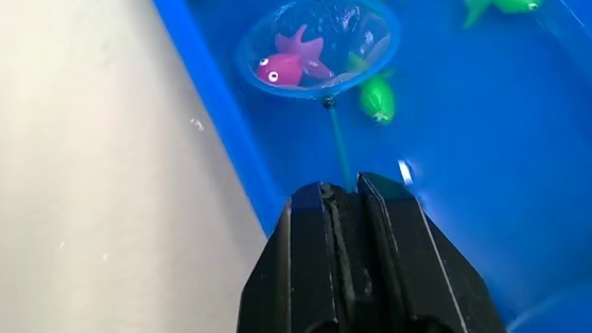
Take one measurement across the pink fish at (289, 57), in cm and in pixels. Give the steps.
Physical size ≈ 2.8 cm
Opposite edges: (259, 64), (322, 50)
Size in the image = √((322 − 259)² + (64 − 50)²) = 65 px
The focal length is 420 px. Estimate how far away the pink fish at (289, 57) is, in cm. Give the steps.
Distance = focal length × physical size ÷ size in the image = 420 × 2.8 ÷ 65 = 18.1 cm
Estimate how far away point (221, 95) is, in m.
0.124
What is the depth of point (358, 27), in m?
0.177
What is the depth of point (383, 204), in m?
0.071
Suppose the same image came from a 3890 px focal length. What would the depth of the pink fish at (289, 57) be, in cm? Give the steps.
Distance = focal length × physical size ÷ size in the image = 3890 × 2.8 ÷ 65 = 167.6 cm
